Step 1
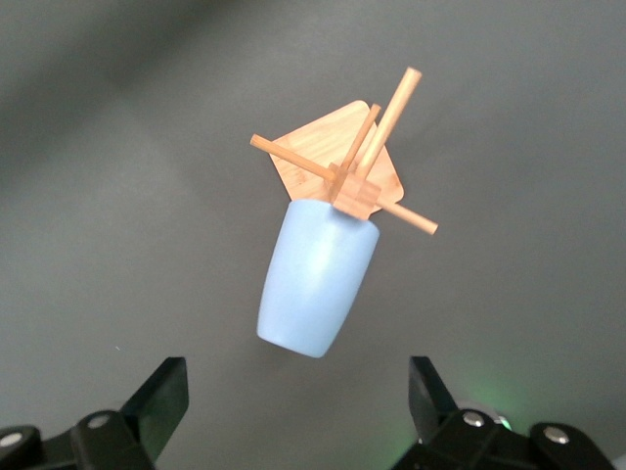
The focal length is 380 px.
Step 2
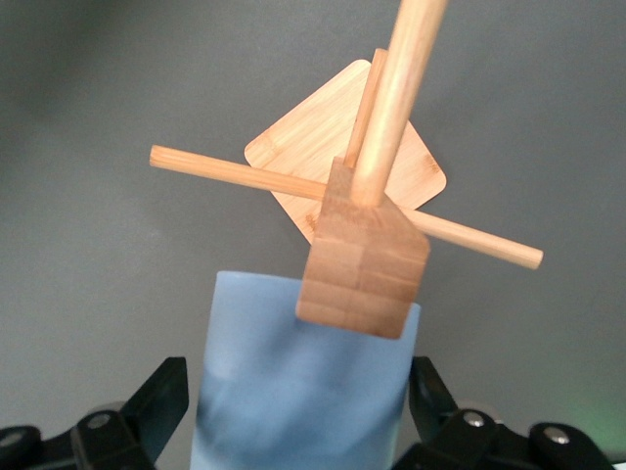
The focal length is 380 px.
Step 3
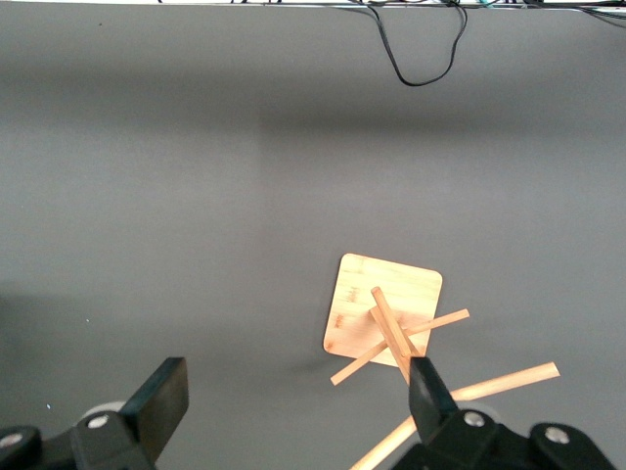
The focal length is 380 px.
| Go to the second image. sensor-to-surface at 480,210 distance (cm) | 42.4 |
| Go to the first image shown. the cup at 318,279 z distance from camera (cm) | 26.9 |
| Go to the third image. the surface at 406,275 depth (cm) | 60.2 |
